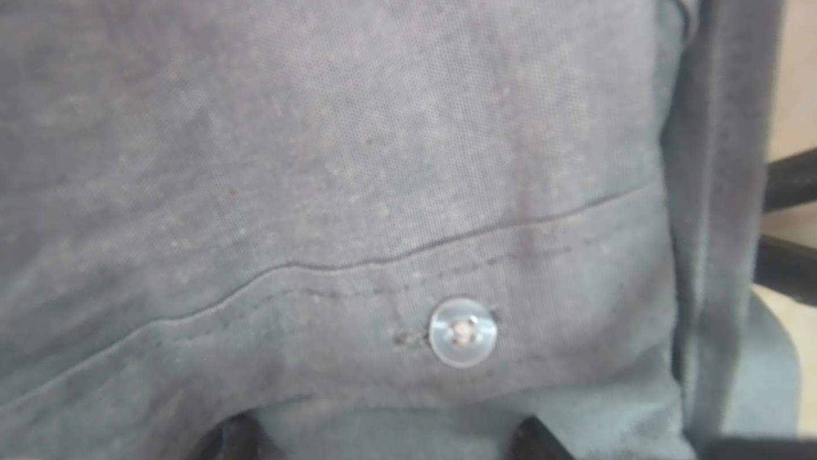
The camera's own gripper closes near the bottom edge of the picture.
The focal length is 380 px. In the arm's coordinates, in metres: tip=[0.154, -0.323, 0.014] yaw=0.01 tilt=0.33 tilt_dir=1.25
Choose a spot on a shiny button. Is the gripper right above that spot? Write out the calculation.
Shiny button: at (463, 325)
Where the gripper would land: (379, 443)
Offset right in the image ≈ 0.015 m
Offset up in the image ≈ 0.034 m
Image right, in the arm's axes = (cos(yaw), sin(yaw)) = (cos(0.01), sin(0.01)) = (1.000, 0.010)
Image up, in the arm's axes = (-sin(yaw), cos(yaw)) = (-0.010, 1.000)
Move = offset right × image right + offset up × image up = 0.015 × (1.000, 0.010) + 0.034 × (-0.010, 1.000) = (0.015, 0.034) m
New position = tip + move = (0.154, -0.323) + (0.015, 0.034) = (0.169, -0.289) m
Length of the move = √(0.015² + 0.034²) = 0.037 m
Lined up (within 0.02 m)? 0.037 ≥ 0.02, so no
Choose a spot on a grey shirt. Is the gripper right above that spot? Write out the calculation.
Grey shirt: at (231, 117)
Where the gripper would land: (379, 443)
Offset right in the image ≈ -0.028 m
Offset up in the image ≈ 0.071 m
Image right, in the arm's axes = (cos(yaw), sin(yaw)) = (cos(0.01), sin(0.01)) = (1.000, 0.010)
Image up, in the arm's axes = (-sin(yaw), cos(yaw)) = (-0.010, 1.000)
Move = offset right × image right + offset up × image up = -0.028 × (1.000, 0.010) + 0.071 × (-0.010, 1.000) = (-0.029, 0.071) m
New position = tip + move = (0.154, -0.323) + (-0.029, 0.071) = (0.125, -0.252) m
Length of the move = √((-0.029)² + 0.071²) = 0.077 m
Lined up (within 0.02 m)? 0.077 ≥ 0.02, so no
